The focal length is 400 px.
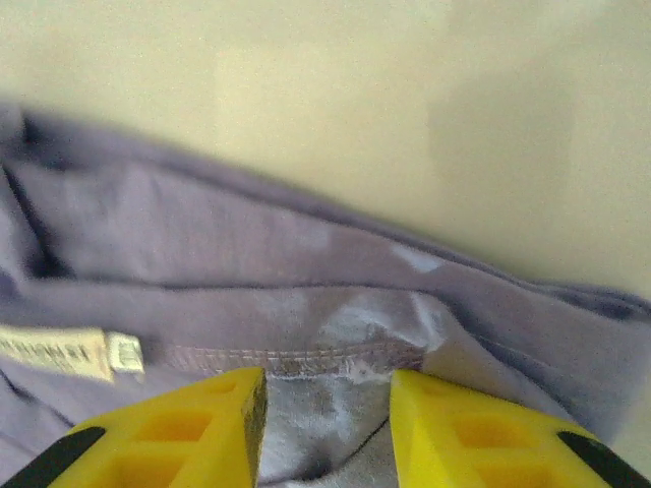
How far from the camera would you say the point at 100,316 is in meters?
0.12

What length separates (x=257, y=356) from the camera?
103 millimetres

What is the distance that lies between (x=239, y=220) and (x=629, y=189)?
0.09 meters

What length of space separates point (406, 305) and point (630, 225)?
0.05 metres

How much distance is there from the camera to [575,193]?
3.15 inches

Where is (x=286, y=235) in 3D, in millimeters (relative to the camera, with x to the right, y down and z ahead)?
(-9, -2, 100)

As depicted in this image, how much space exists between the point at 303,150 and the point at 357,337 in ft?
0.15

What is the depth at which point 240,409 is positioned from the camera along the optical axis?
2.81 inches

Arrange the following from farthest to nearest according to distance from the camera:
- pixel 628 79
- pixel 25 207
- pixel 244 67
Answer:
pixel 25 207
pixel 244 67
pixel 628 79

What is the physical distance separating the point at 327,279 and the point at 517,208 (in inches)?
1.80

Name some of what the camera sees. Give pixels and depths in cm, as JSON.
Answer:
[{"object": "white label", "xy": [61, 351], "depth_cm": 11.5}, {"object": "rumpled stitched hem", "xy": [306, 358], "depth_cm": 9.9}]

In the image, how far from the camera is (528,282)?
0.09 metres

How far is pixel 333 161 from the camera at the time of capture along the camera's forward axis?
0.315ft

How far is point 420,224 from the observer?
0.303ft

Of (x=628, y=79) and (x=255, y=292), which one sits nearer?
(x=628, y=79)

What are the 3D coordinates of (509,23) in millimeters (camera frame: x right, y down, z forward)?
(36, -43, 77)

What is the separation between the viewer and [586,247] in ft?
0.27

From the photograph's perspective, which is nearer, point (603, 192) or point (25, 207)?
point (603, 192)
